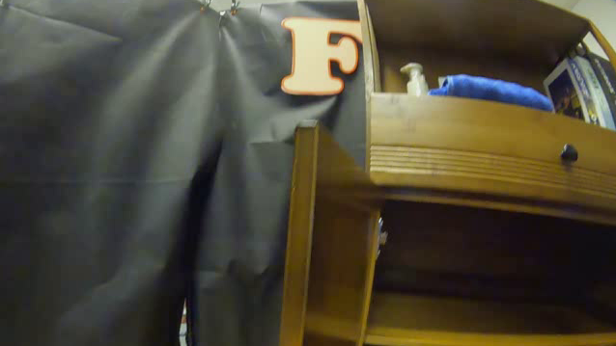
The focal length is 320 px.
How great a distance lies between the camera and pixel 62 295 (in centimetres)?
35.0

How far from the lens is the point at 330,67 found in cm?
84.4

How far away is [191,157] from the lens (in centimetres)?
63.0

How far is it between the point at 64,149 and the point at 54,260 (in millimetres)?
214

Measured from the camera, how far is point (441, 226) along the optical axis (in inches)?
26.33

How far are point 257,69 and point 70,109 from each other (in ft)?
1.763

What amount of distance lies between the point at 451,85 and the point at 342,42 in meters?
0.548

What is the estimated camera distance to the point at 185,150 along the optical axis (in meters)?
0.626

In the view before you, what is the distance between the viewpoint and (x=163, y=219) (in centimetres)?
54.5

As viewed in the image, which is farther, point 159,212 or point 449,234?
point 449,234

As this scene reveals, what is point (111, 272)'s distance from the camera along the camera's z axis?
1.443ft

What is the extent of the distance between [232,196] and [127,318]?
39.1 cm

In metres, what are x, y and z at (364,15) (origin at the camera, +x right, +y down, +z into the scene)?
(0.105, -0.328, 0.485)

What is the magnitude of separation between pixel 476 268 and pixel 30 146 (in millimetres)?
932

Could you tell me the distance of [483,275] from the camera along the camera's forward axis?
0.606 m

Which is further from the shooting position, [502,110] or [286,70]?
[286,70]

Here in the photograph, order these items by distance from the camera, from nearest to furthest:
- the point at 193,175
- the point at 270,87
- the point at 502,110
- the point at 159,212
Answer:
the point at 502,110, the point at 159,212, the point at 193,175, the point at 270,87

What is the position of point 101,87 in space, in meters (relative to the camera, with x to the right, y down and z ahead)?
(-0.380, -0.217, 0.484)

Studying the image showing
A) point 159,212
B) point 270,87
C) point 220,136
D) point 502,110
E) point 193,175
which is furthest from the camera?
point 270,87

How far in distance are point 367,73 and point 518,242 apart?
0.541 metres

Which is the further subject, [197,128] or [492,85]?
[197,128]

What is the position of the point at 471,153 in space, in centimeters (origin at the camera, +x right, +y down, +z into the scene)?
(20.9, -3.9, 36.0)

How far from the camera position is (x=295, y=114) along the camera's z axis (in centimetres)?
80.7
